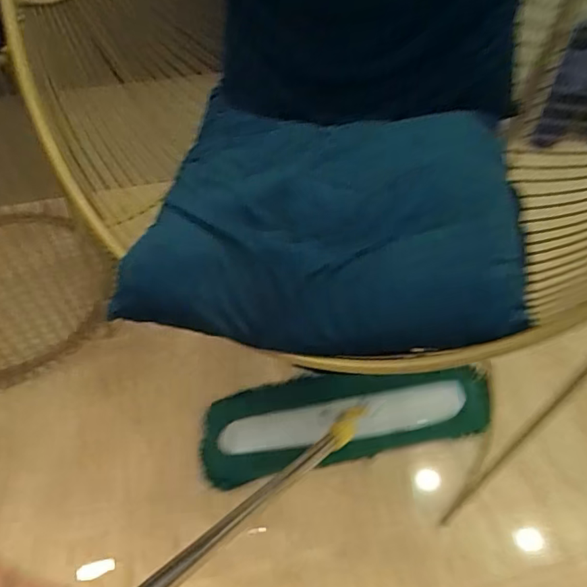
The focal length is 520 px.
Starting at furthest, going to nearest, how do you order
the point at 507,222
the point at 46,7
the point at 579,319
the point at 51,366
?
the point at 51,366 > the point at 46,7 > the point at 507,222 > the point at 579,319

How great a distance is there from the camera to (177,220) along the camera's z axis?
58.6 cm

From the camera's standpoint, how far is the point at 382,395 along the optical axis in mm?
865

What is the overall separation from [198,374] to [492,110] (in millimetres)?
615

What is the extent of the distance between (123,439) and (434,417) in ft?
1.689

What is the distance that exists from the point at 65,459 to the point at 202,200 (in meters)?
0.521

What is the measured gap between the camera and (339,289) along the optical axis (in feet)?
1.677

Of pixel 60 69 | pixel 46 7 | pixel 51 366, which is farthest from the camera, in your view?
pixel 51 366

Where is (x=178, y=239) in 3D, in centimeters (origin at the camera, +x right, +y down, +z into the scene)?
(-12.7, -6.0, 56.8)

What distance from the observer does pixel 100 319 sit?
98.4cm

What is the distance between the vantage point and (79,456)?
84.1 centimetres

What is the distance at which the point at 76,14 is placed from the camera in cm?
62.2

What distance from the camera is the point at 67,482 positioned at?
82.3 cm

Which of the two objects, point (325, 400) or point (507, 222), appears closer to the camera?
point (507, 222)

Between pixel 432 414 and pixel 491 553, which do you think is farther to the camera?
pixel 432 414

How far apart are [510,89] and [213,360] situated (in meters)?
0.623

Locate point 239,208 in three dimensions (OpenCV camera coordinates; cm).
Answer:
(-6.1, -9.6, 58.1)

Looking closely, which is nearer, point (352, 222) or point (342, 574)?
point (352, 222)

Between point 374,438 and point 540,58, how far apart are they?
23.33 inches

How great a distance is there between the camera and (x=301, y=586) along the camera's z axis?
2.327ft

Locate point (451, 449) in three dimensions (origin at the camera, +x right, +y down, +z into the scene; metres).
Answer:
(0.260, 0.257, 0.850)

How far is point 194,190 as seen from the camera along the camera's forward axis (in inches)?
24.51

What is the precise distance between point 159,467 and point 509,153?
0.691 metres
